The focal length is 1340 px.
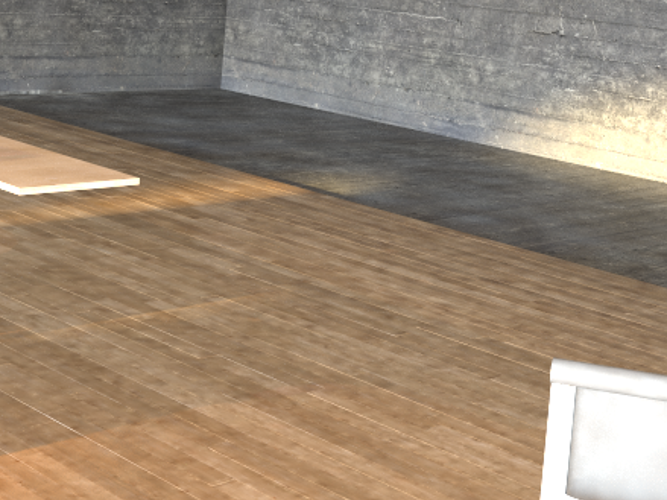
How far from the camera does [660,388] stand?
142 centimetres

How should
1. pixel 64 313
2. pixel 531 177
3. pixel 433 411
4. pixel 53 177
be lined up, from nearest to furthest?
pixel 53 177, pixel 433 411, pixel 64 313, pixel 531 177

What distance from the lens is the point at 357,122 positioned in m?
11.2

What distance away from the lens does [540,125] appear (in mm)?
10141

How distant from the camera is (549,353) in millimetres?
4979

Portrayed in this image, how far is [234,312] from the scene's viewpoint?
518 centimetres

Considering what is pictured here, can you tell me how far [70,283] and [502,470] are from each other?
220 cm

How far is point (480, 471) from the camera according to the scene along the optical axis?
3.85 meters

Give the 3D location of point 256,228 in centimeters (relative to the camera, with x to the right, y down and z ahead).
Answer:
(-38, -11, 661)

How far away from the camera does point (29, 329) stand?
4792 millimetres

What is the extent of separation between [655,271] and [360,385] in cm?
274

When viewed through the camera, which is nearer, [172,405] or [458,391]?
[172,405]

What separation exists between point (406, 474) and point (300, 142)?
248 inches

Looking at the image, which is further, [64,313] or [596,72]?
[596,72]

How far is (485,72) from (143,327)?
20.0ft

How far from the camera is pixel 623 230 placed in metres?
7.67

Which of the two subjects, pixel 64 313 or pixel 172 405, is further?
pixel 64 313

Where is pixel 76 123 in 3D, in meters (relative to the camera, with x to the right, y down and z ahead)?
(-1.89, -0.93, 9.92)

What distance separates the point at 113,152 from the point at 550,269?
3259 millimetres

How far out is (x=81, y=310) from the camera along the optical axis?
16.6 feet

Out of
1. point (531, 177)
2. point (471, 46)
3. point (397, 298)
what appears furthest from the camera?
point (471, 46)

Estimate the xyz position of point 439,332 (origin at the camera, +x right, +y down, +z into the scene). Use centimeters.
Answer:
(40, 30, 514)

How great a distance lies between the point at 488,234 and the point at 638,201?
1771 mm
